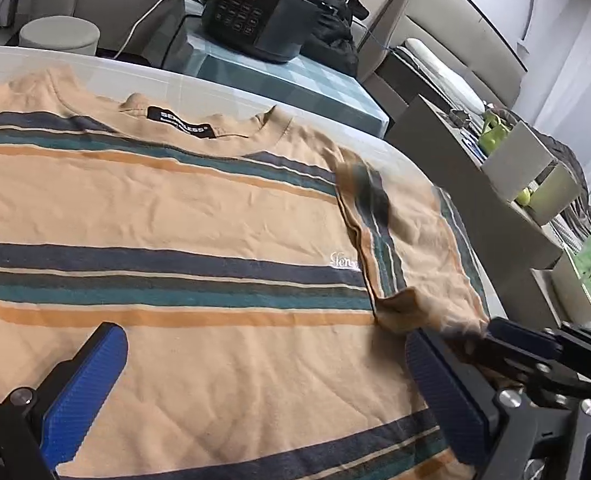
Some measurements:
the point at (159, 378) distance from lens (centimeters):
12.7
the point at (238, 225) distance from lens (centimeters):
21.0
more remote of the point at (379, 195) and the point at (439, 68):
point at (439, 68)
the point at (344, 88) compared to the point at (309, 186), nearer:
point at (309, 186)
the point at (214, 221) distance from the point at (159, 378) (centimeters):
10.4
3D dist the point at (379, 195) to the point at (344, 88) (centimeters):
75.0
